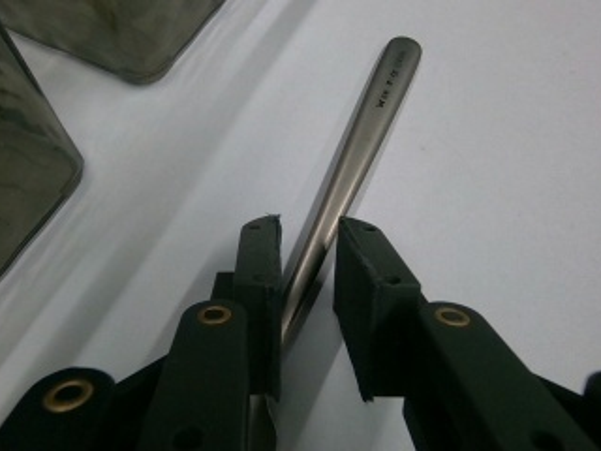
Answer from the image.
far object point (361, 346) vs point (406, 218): point (406, 218)
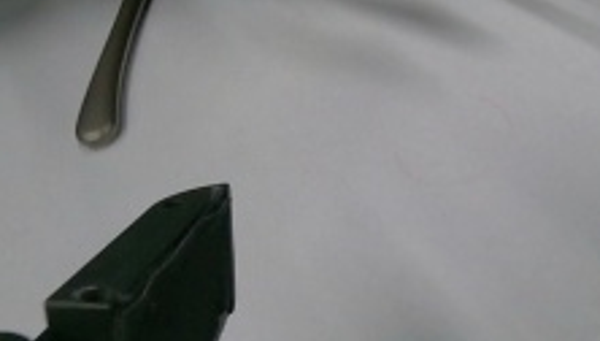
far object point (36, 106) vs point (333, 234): point (36, 106)
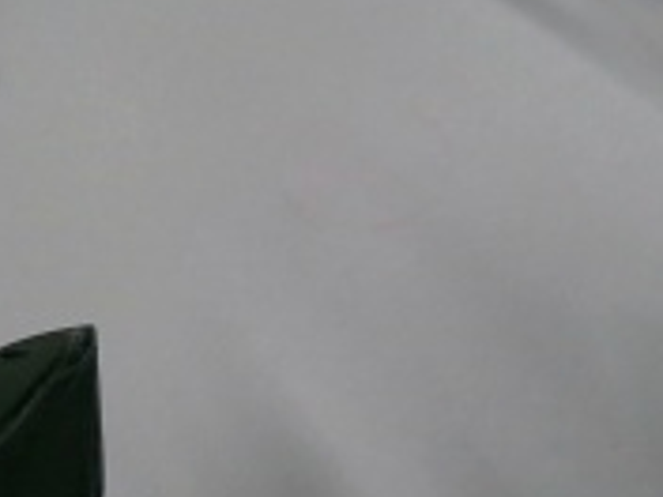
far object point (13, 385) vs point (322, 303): point (322, 303)
